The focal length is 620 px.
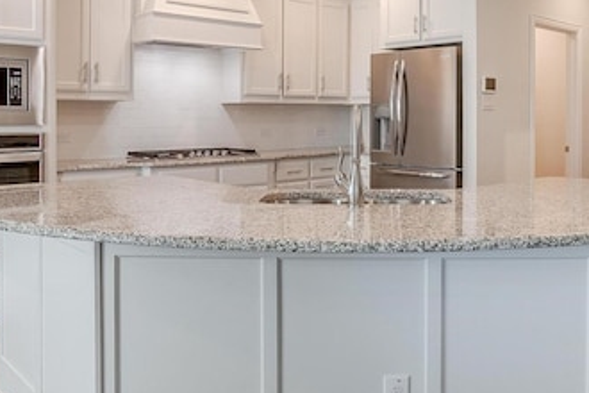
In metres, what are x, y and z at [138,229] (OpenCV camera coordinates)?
(-0.39, 0.08, 1.66)

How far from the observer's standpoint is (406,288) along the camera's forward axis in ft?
6.00

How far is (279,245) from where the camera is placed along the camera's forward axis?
1505 mm

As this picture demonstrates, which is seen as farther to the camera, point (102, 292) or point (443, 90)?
point (443, 90)

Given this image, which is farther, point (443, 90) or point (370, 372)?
point (443, 90)

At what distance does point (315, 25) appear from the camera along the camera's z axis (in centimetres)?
539

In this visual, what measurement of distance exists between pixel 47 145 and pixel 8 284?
4.48 ft

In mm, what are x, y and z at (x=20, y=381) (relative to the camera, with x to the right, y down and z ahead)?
(-1054, 705, 2648)

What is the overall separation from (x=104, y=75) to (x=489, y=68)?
108 inches

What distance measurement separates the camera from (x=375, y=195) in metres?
2.61

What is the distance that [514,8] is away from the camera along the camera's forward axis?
453cm

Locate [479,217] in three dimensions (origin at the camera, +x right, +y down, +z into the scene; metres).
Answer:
(0.55, 0.06, 1.79)

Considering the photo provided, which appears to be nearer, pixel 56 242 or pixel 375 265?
pixel 375 265

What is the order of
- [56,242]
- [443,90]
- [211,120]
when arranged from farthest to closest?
1. [211,120]
2. [443,90]
3. [56,242]

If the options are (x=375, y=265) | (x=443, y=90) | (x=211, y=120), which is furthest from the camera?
(x=211, y=120)

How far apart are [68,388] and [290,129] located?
3.86 meters

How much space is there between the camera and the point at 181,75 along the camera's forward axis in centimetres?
500

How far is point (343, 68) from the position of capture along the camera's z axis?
222 inches

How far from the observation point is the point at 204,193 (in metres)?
2.43

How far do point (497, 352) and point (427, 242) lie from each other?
589mm

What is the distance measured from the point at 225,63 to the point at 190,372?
363 cm

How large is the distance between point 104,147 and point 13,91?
998 millimetres

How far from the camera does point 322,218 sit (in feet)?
5.88
